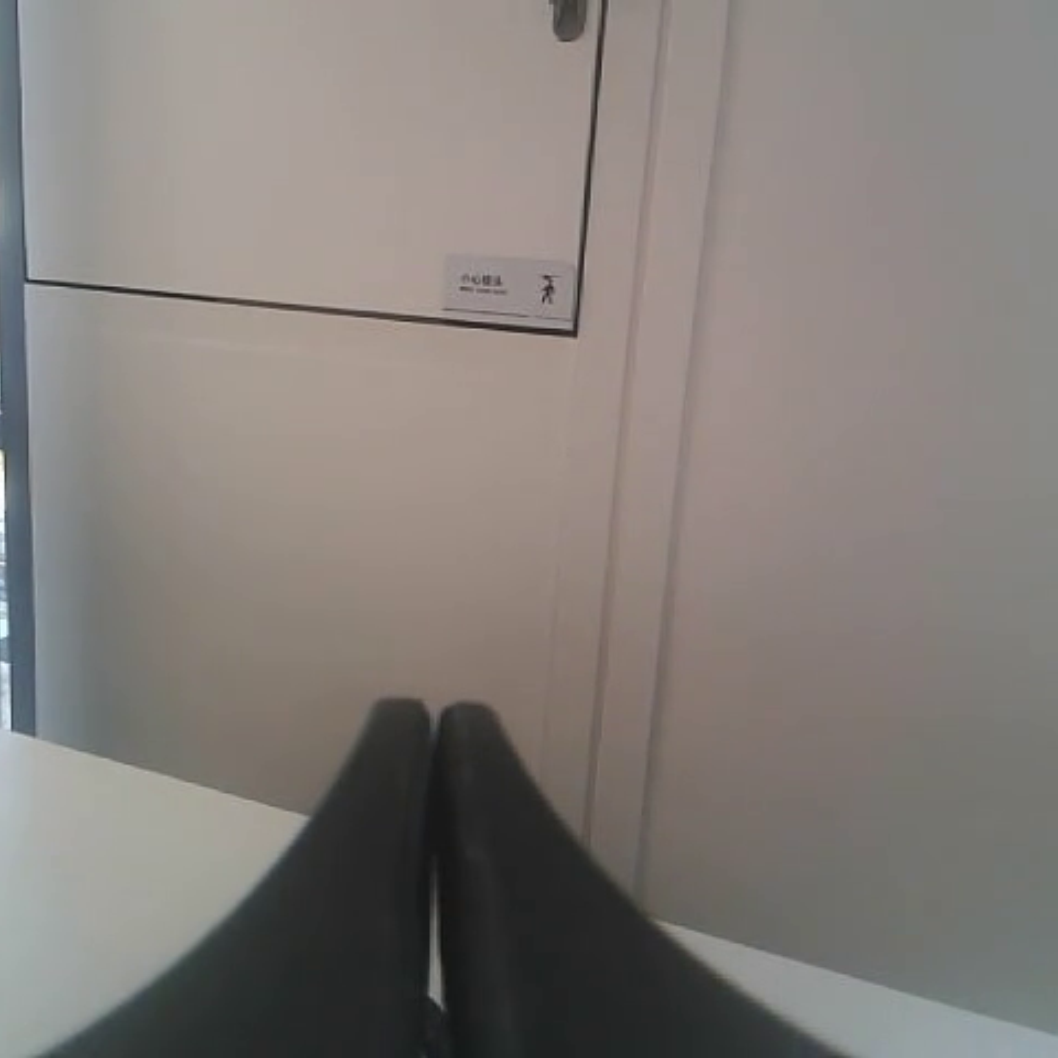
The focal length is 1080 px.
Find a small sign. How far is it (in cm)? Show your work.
Pixel: (486, 287)
Opposite edges: (445, 285), (575, 298)
Size in pixels = sqrt((575 - 445)^2 + (298 - 285)^2) = 131 px
Physical size: about 15.1 cm
Depth = focal length * physical size / size in pixels = 1080 * 15.1 / 131 = 124.5 cm
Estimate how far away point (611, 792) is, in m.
1.226
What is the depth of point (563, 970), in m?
0.068
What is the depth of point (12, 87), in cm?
142.9
